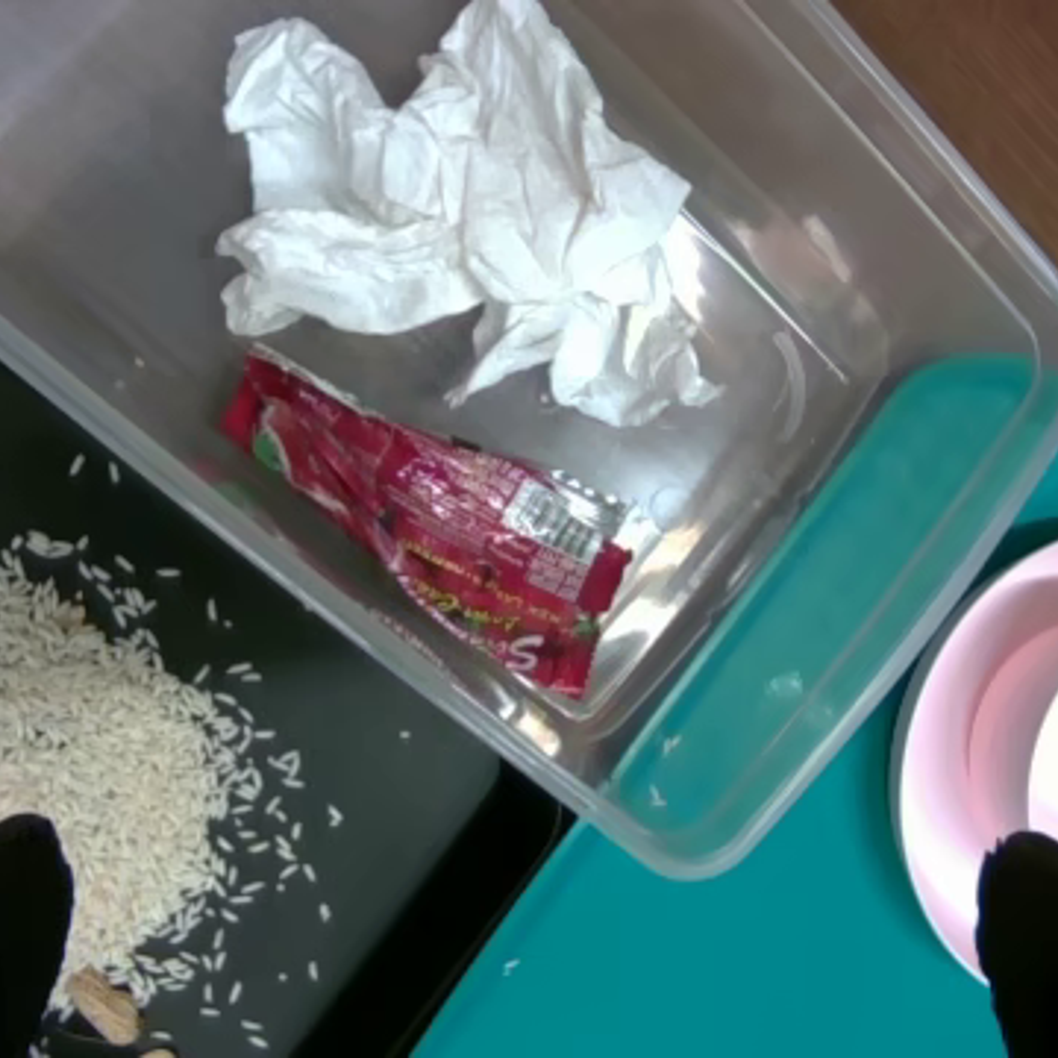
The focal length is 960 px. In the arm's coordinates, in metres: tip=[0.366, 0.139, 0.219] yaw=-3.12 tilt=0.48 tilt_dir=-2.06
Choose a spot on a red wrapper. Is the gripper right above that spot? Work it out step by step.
Red wrapper: at (489, 533)
Spot straight below the gripper: (388, 653)
Gap right in the image ~ 0.040 m
Gap up in the image ~ 0.024 m
Image right, in the arm's axes = (cos(yaw), sin(yaw)) = (cos(-3.12), sin(-3.12)) = (-1.000, -0.022)
Image up, in the arm's axes = (-sin(yaw), cos(yaw)) = (0.022, -1.000)
Move = gap right * image right + gap up * image up = 0.040 * (-1.000, -0.022) + 0.024 * (0.022, -1.000) = (-0.039, -0.025) m
Target = tip + move = (0.366, 0.139) + (-0.039, -0.025) = (0.327, 0.114) m
Length of the move = sqrt((-0.039)**2 + (-0.025)**2) = 0.046 m
Lined up (within 0.02 m)? 0.046 >= 0.02, so no
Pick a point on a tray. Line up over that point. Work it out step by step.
Tray: at (777, 959)
Spot straight below the gripper: (388, 653)
Gap right in the image ~ 0.154 m
Gap up in the image ~ -0.136 m
Image right, in the arm's axes = (cos(yaw), sin(yaw)) = (cos(-3.12), sin(-3.12)) = (-1.000, -0.022)
Image up, in the arm's axes = (-sin(yaw), cos(yaw)) = (0.022, -1.000)
Move = gap right * image right + gap up * image up = 0.154 * (-1.000, -0.022) + (-0.136) * (0.022, -1.000) = (-0.157, 0.133) m
Target = tip + move = (0.366, 0.139) + (-0.157, 0.133) = (0.209, 0.272) m
Length of the move = sqrt((-0.157)**2 + 0.133**2) = 0.206 m
Lined up before the move (within 0.02 m)? 0.206 >= 0.02, so no
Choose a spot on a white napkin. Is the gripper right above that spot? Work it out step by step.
White napkin: at (451, 204)
Spot straight below the gripper: (388, 653)
Gap right in the image ~ 0.021 m
Gap up in the image ~ 0.116 m
Image right, in the arm's axes = (cos(yaw), sin(yaw)) = (cos(-3.12), sin(-3.12)) = (-1.000, -0.022)
Image up, in the arm's axes = (-sin(yaw), cos(yaw)) = (0.022, -1.000)
Move = gap right * image right + gap up * image up = 0.021 * (-1.000, -0.022) + 0.116 * (0.022, -1.000) = (-0.018, -0.116) m
Target = tip + move = (0.366, 0.139) + (-0.018, -0.116) = (0.348, 0.023) m
Length of the move = sqrt((-0.018)**2 + (-0.116)**2) = 0.117 m
Lined up (within 0.02 m)? 0.117 >= 0.02, so no
